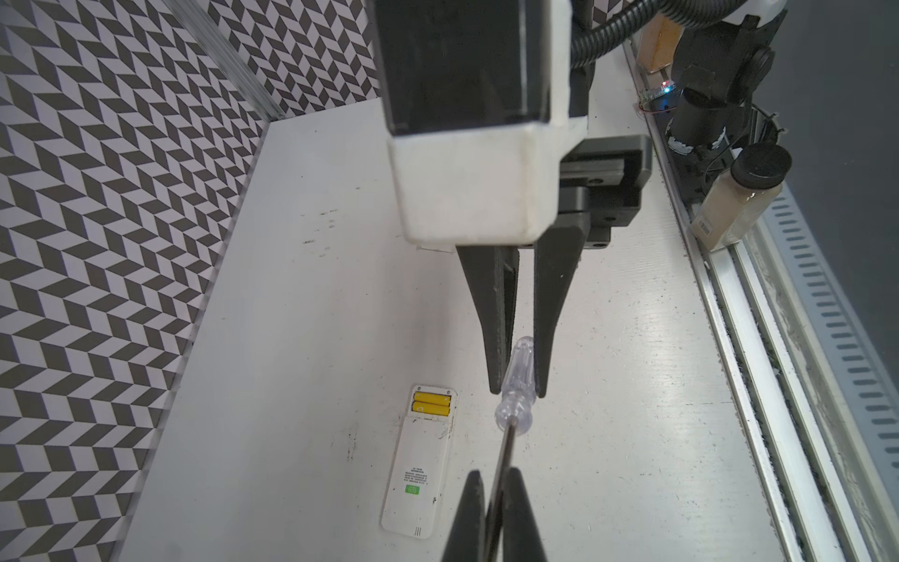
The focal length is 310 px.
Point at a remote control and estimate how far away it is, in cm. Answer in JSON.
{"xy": [417, 476], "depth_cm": 33.6}
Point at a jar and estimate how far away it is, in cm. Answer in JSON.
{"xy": [729, 214], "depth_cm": 32.7}
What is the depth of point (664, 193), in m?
0.419
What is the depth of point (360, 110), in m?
0.615
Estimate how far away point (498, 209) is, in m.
0.065
